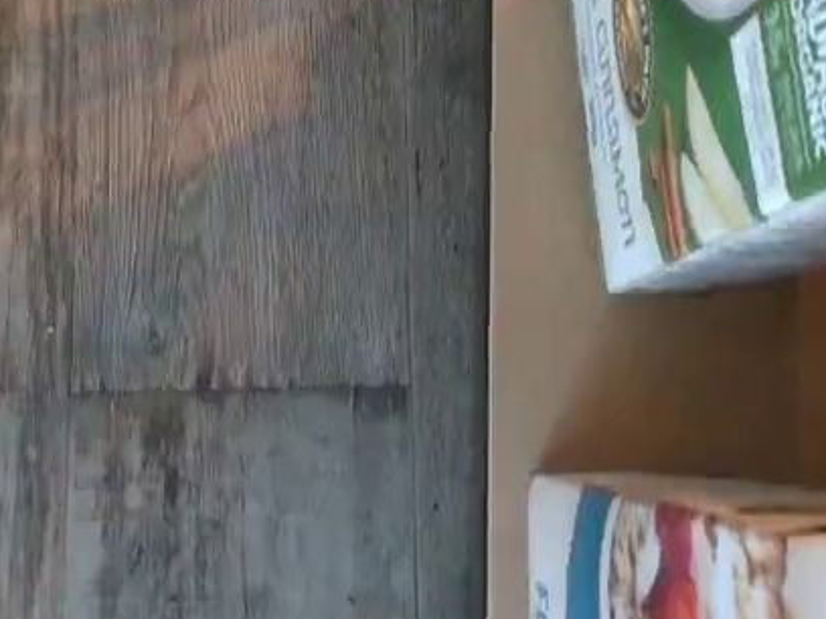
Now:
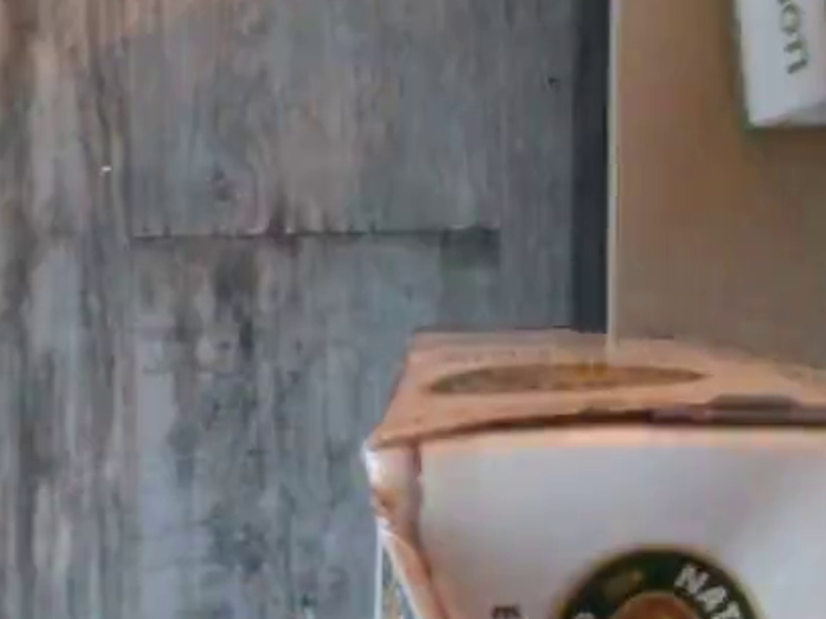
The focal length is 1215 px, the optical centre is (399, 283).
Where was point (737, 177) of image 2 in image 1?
[603, 339]
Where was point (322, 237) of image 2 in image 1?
[245, 392]
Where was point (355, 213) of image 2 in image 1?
[275, 370]
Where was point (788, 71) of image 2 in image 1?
[625, 245]
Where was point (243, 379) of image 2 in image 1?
[167, 525]
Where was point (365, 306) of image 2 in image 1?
[284, 457]
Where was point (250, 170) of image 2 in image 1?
[181, 331]
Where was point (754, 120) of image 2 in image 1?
[610, 288]
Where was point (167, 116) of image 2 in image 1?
[108, 281]
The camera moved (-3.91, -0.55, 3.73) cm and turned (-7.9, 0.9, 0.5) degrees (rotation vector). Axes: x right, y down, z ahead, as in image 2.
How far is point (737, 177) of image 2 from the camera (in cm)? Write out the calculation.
Match in image 1: (603, 339)
Lens distortion: small
With the camera's turn undone = (603, 339) rotated by (7.9, -0.9, -0.5) degrees = (584, 169)
Parallax in x = 584 - 737 = -153 px
Pixels from centre = 584 - 399 = 185 px
Depth = (focal length × move right - pixels from centre × move ahead) / parallax = (1215 × (-3.91) - 185 × 3.73) / (-153) = (-4750.65 - 690.05) / (-153) = -5440.7 / (-153) = 35.6 cm
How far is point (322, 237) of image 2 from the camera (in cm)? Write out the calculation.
Match in image 1: (245, 392)
Lens distortion: small
With the camera's turn undone = (245, 392) rotated by (7.9, -0.9, -0.5) degrees = (226, 226)
Parallax in x = 226 - 322 = -96 px
Pixels from centre = 226 - 399 = -173 px
Depth = (focal length × move right - pixels from centre × move ahead) / parallax = (1215 × (-3.91) - (-173) × 3.73) / (-96) = (-4750.65 - (-645.29)) / (-96) = -4105.36 / (-96) = 42.8 cm
